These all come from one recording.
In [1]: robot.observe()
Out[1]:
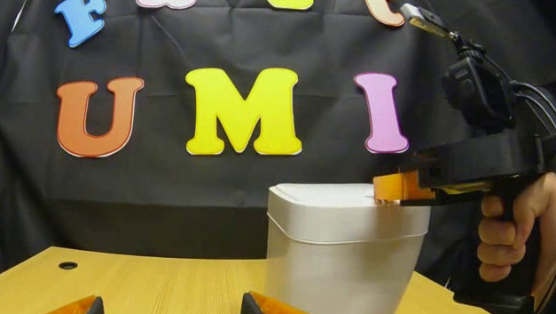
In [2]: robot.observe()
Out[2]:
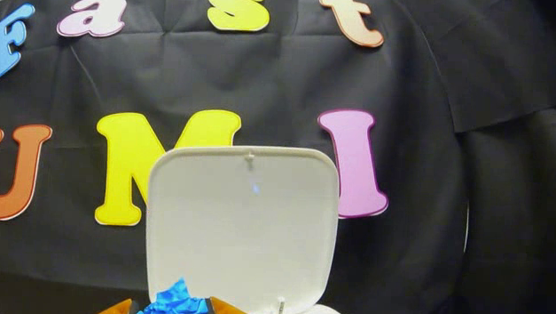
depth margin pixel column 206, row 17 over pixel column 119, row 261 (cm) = 25.4
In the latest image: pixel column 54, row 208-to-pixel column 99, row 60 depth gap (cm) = 13.3
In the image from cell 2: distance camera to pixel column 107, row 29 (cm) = 62.1
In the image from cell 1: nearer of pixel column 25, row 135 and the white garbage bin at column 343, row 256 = white garbage bin at column 343, row 256
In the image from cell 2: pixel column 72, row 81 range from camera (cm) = 56.5
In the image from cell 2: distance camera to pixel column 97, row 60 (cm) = 59.3
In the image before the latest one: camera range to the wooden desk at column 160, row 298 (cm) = 44.8
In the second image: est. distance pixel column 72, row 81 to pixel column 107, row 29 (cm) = 20.7
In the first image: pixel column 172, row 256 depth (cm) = 69.0
